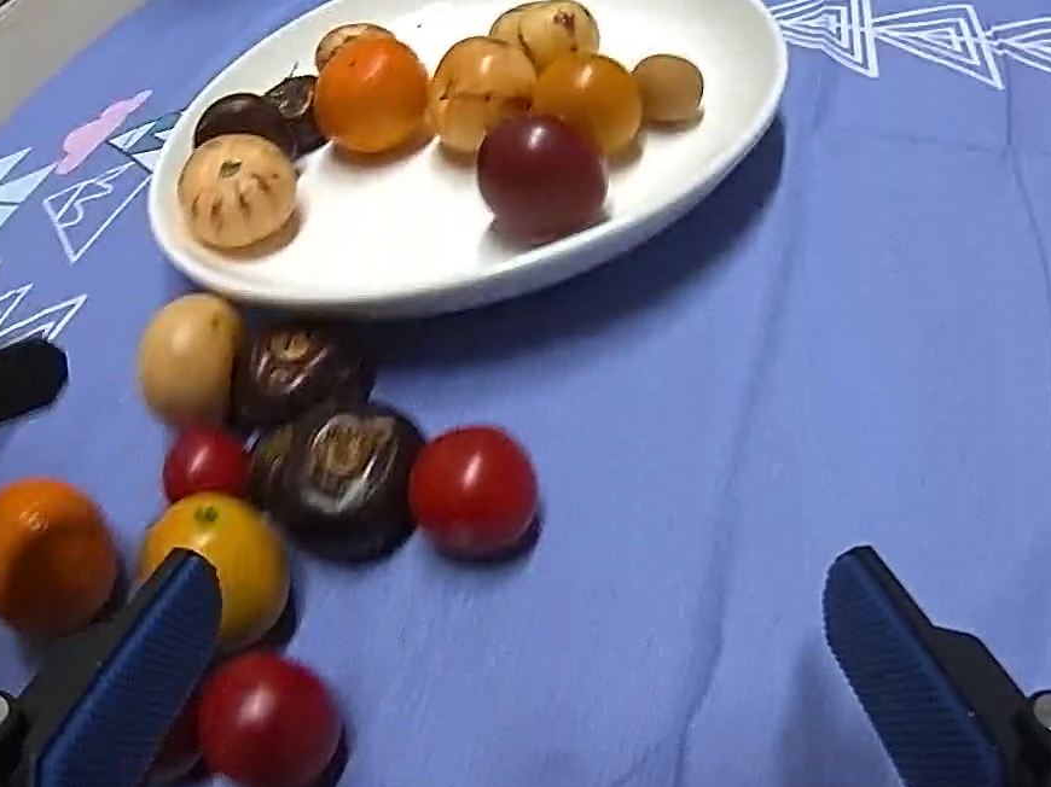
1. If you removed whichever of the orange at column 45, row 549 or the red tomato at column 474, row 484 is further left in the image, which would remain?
The red tomato.
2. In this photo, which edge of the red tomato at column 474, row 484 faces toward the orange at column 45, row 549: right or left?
Left.
